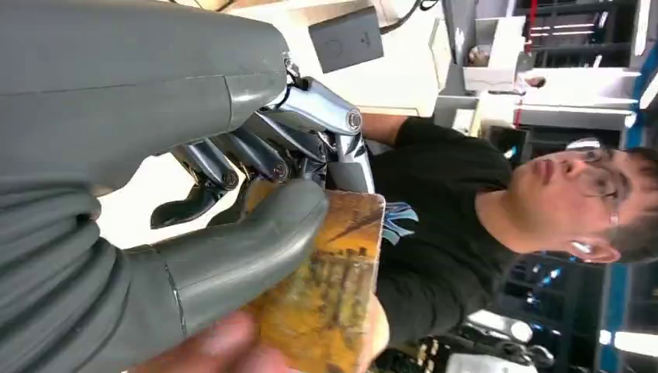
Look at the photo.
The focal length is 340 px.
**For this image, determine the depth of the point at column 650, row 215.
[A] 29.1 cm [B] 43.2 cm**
[B] 43.2 cm

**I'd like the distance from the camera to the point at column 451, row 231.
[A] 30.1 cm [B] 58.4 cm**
[B] 58.4 cm

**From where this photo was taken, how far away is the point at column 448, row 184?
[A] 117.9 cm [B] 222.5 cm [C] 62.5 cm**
[C] 62.5 cm

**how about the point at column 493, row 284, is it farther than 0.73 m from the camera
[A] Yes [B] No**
[B] No

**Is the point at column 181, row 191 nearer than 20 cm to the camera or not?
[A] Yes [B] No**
[B] No

